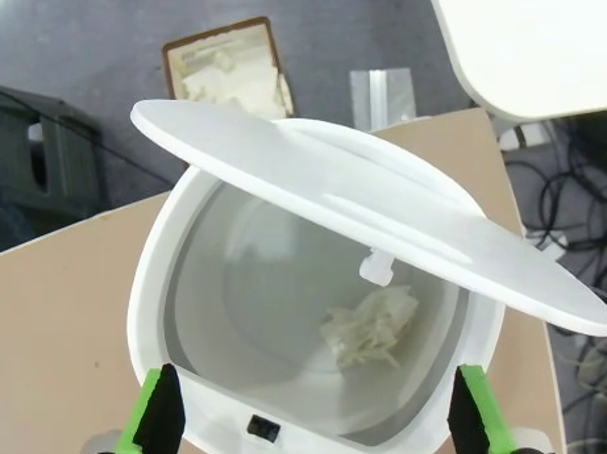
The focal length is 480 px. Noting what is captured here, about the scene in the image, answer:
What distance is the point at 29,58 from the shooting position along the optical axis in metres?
1.207

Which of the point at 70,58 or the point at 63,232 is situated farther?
the point at 70,58

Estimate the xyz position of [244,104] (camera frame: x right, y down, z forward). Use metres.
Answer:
(-0.135, -0.277, 1.057)

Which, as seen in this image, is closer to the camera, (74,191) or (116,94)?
(74,191)

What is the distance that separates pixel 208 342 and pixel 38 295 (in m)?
0.185

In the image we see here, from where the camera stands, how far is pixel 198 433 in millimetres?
167

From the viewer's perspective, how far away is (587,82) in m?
0.303

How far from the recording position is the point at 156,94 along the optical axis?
1192mm

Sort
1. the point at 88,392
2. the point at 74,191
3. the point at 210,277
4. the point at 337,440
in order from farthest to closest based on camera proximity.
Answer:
the point at 74,191
the point at 88,392
the point at 210,277
the point at 337,440

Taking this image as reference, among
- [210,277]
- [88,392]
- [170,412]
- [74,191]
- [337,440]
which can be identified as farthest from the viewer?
[74,191]

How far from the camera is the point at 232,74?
1059 millimetres

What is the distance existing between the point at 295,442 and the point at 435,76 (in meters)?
1.167

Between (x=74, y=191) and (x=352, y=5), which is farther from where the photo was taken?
(x=352, y=5)

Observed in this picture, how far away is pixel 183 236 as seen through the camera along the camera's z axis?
0.598ft

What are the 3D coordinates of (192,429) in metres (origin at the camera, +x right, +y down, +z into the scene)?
(-0.042, 0.076, 0.167)

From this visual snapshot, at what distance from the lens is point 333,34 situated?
1193mm

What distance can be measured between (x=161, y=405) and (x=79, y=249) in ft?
0.745

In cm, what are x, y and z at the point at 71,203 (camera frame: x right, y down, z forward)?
(-51.0, -5.5, 97.2)

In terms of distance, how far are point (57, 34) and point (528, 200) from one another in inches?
55.47

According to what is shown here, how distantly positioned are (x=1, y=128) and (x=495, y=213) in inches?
33.45

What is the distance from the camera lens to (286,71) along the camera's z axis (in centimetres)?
118.8

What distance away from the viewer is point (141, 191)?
1181 mm

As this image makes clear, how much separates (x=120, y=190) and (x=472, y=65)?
105.5 centimetres
